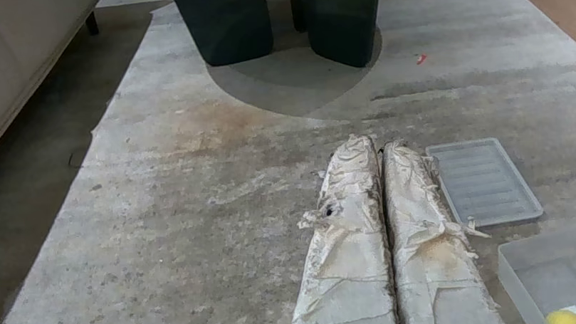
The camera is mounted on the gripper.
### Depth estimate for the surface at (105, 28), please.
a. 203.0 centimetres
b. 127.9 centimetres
a

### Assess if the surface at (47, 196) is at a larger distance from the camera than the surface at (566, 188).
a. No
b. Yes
b

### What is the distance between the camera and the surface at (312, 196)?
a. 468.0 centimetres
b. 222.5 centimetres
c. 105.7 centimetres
c

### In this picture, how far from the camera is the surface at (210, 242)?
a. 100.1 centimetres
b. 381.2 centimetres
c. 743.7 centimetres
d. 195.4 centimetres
a

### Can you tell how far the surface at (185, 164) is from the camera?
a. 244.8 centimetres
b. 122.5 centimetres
b

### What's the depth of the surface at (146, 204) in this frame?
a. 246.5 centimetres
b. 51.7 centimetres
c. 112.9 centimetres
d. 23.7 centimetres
c

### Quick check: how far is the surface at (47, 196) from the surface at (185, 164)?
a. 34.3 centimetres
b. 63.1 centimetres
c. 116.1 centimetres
a

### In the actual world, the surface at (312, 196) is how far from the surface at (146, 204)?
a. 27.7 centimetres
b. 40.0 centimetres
b

